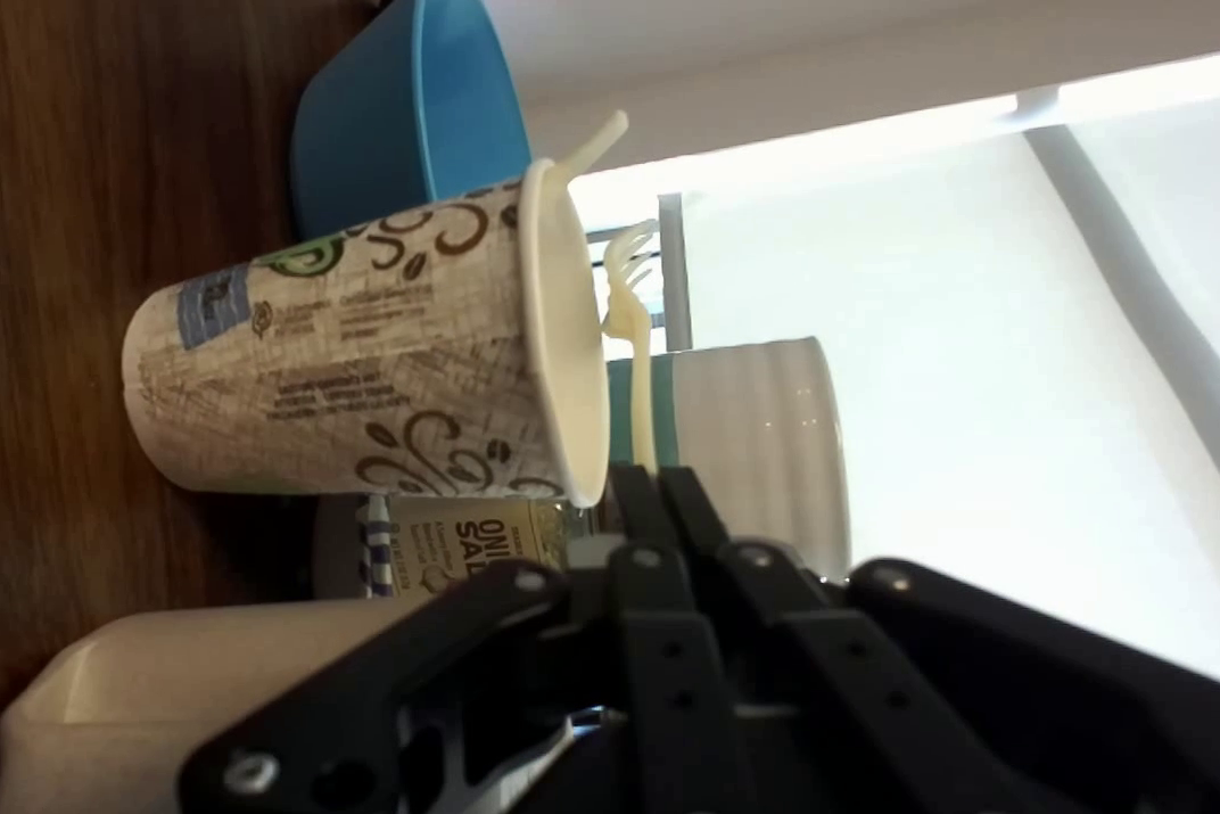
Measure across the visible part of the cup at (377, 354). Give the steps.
Actual span ≈ 13.0 cm
Opposite edges: (124, 384), (599, 329)
Span in the image = √((599 - 124)² + (384 - 329)²) = 478 px
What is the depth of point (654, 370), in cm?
42.6
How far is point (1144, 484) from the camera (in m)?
1.046
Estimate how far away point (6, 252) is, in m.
0.191
